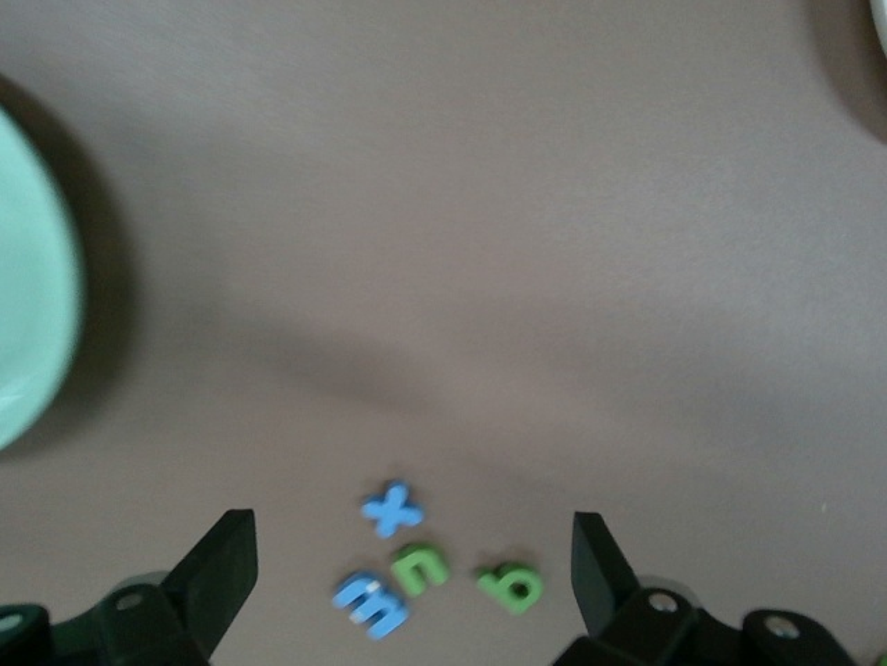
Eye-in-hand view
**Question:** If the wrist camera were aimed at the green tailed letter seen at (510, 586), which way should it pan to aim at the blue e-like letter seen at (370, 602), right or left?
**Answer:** left

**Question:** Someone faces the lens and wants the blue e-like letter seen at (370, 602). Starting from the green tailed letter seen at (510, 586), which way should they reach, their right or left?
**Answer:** right

